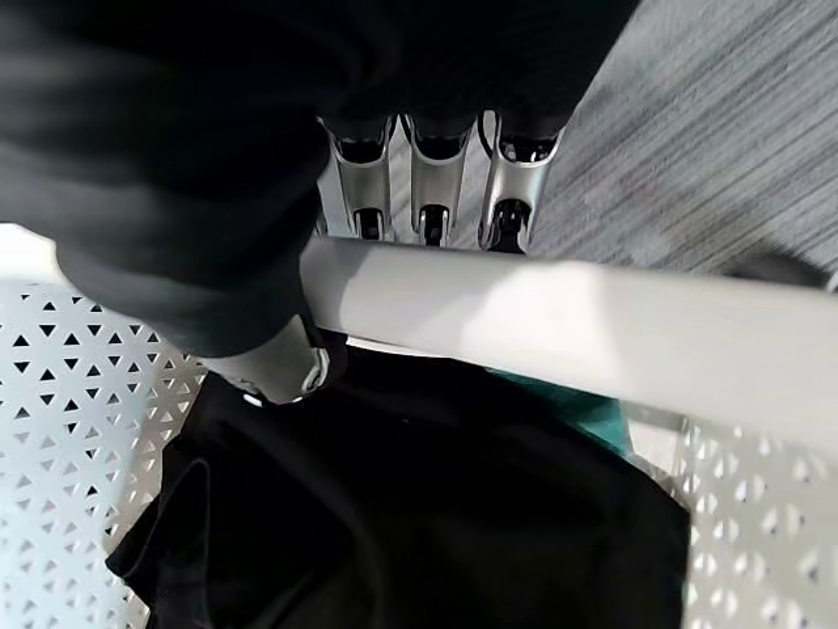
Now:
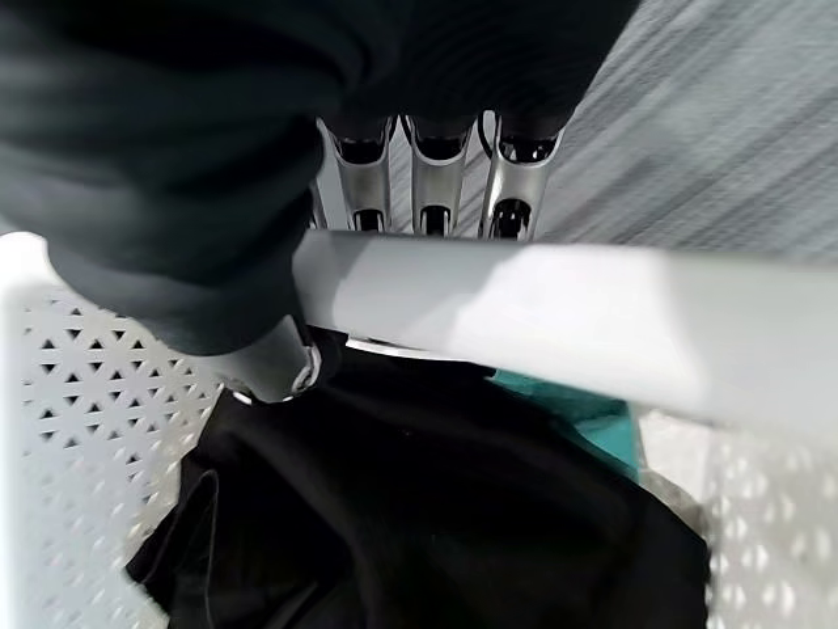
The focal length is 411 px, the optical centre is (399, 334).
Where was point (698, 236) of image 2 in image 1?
[669, 151]
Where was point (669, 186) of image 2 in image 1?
[638, 104]
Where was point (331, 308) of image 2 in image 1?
moved
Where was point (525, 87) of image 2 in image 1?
on the gripper
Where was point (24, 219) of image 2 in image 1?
on the gripper
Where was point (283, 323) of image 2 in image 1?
on the gripper
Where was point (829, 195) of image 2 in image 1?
[793, 97]
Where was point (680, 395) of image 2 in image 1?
on the gripper
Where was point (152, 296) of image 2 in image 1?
on the gripper
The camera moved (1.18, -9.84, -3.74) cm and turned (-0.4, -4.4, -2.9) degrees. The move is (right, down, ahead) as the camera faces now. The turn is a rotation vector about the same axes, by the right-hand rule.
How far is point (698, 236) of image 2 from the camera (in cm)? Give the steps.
Match in image 1: (669, 151)
Lens distortion: small
Without the rotation = (669, 151) rotated by (0.4, 4.4, 2.9) degrees = (727, 153)
Shift in y = 153 − 236 = -83 px
Pixels from centre = 153 − 334 = -181 px
Depth = (focal length × move down − pixels from centre × move ahead) / shift = (411 × (-9.84) − (-181) × (-3.74)) / (-83) = (-4044.24 − 676.94) / (-83) = -4721.18 / (-83) = 56.9 cm
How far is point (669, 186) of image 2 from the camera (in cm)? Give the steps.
Match in image 1: (638, 104)
Lens distortion: small
Without the rotation = (638, 104) rotated by (0.4, 4.4, 2.9) degrees = (696, 102)
Shift in y = 102 − 186 = -84 px
Pixels from centre = 102 − 334 = -232 px
Depth = (focal length × move down − pixels from centre × move ahead) / shift = (411 × (-9.84) − (-232) × (-3.74)) / (-84) = (-4044.24 − 867.68) / (-84) = -4911.92 / (-84) = 58.5 cm
